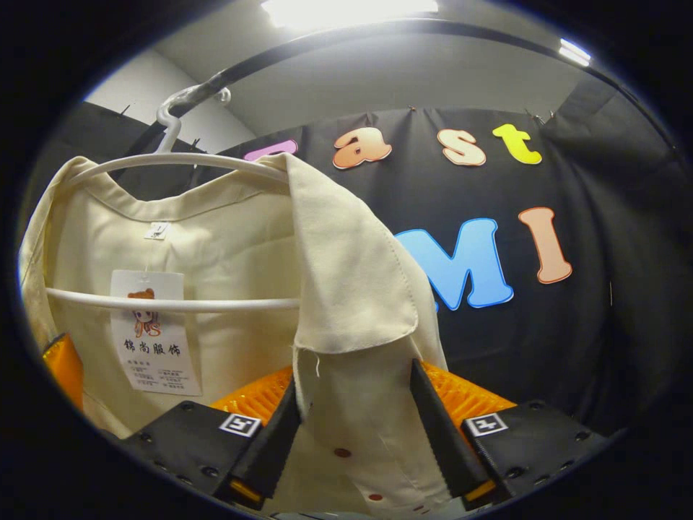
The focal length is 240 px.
From the lens, the spot at x=228, y=250 is about 12 cm away.
As far as I can tell, the spot at x=248, y=222 is 13 cm from the camera.
From the lens, the spot at x=546, y=343 is about 48 cm away.
The spot at x=552, y=237 is at a depth of 55 cm.
The spot at x=310, y=270 lies at roughly 10 cm from the camera.
